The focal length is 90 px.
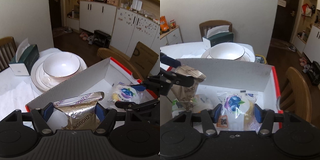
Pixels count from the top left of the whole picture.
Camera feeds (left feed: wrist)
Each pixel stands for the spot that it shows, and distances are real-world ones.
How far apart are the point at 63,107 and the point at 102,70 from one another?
0.673 ft

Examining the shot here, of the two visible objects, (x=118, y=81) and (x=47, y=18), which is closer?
(x=118, y=81)

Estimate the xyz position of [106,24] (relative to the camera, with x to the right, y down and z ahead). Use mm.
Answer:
(561, -1127, 1591)

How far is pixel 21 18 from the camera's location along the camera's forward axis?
0.666 m

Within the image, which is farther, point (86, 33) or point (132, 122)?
point (86, 33)

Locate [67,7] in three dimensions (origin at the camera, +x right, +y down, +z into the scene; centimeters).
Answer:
(-33.2, -215.8, 211.7)

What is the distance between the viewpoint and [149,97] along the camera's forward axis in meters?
0.211

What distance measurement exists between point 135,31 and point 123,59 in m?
1.348

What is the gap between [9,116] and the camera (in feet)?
0.220

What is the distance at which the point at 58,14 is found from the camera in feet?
7.413

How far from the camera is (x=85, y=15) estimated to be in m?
1.816

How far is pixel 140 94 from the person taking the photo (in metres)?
0.191

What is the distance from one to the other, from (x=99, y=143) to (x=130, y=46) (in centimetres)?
183.6

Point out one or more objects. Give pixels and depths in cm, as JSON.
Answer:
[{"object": "green tissue box", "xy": [25, 60], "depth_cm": 30.5}, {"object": "white paper sheet", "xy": [15, 93], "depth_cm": 28.4}, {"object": "silver foil snack bag", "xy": [82, 110], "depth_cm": 13.2}, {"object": "packet", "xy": [125, 94], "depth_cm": 18.4}, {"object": "red-and-white cardboard box", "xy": [87, 77], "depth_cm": 26.2}]

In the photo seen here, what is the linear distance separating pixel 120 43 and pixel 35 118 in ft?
6.296

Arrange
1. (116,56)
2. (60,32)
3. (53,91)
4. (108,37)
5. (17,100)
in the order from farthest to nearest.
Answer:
1. (60,32)
2. (108,37)
3. (116,56)
4. (17,100)
5. (53,91)

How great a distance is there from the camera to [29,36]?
0.869 meters

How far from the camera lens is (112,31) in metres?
1.589
